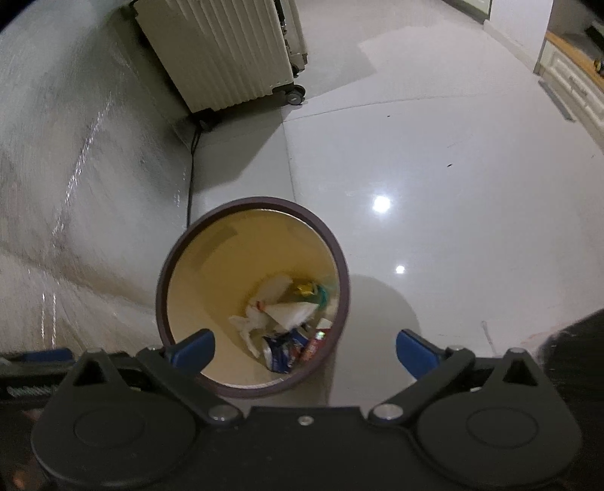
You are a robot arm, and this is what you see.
Input: Report the depth value at the surface at (173, 231).
(a) 23.5in (b) 9.3in (c) 14.8in
Output: (a) 23.5in
Input: What margin of depth does the surface at (315, 74) have over the surface at (196, 106)?
(a) 4.4in (b) 8.5in
Output: (a) 4.4in
Input: The surface at (194, 462) is how far from the camera?
(a) 1.5in (b) 0.7in
Output: (a) 1.5in
Input: What's the range from the camera to the surface at (158, 258)?
(a) 20.8in (b) 71.7in (c) 31.4in (d) 47.4in
Output: (a) 20.8in
Input: From this vantage point, how far off is the surface at (91, 280)?
(a) 13.1in (b) 7.9in
Output: (a) 13.1in
Input: In this picture, how far from the camera is the surface at (196, 103)?
(a) 103.2in (b) 28.9in (c) 54.6in (d) 195.1in
Output: (b) 28.9in
Input: How far do you reckon the surface at (196, 103) is from the surface at (196, 106)?
Output: 0.5in
